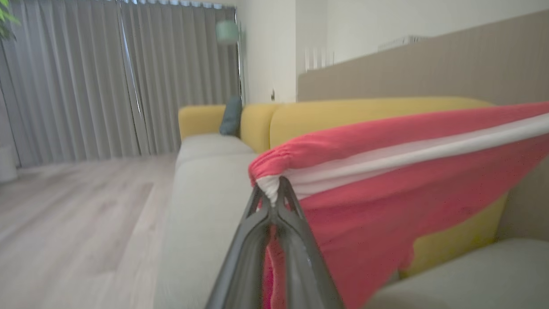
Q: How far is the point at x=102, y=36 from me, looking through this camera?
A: 272.7 cm.
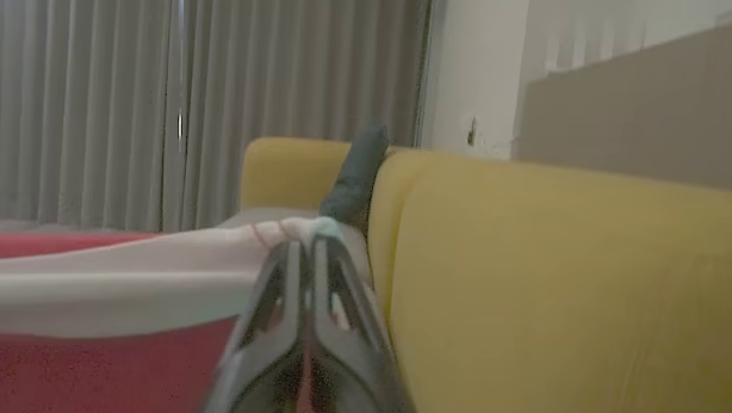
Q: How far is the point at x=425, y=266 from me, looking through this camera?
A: 99.6 cm.
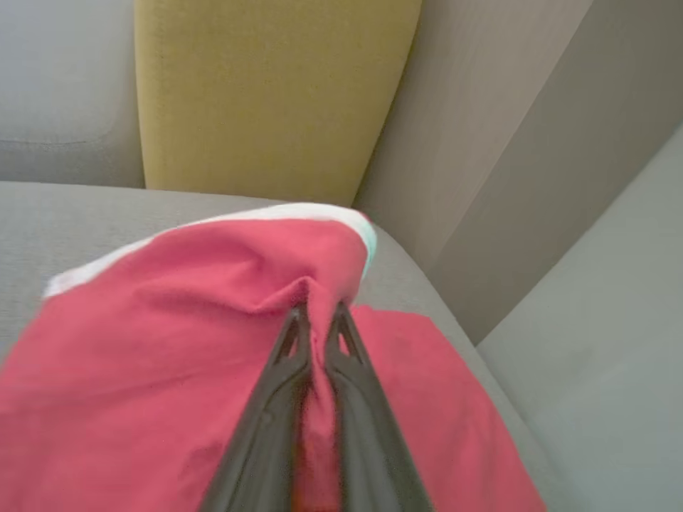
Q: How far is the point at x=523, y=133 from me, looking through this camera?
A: 33.6 cm.
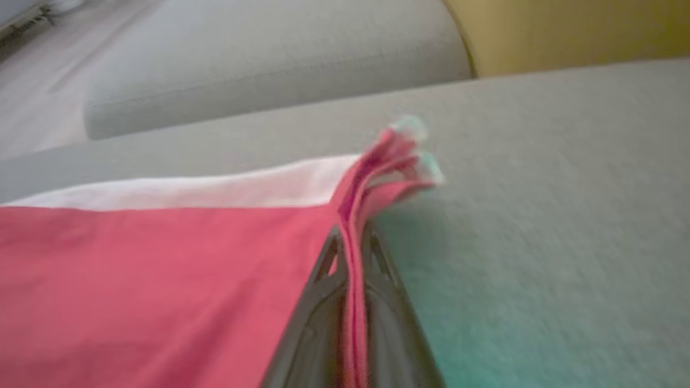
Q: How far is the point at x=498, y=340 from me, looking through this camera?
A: 11.5 cm.
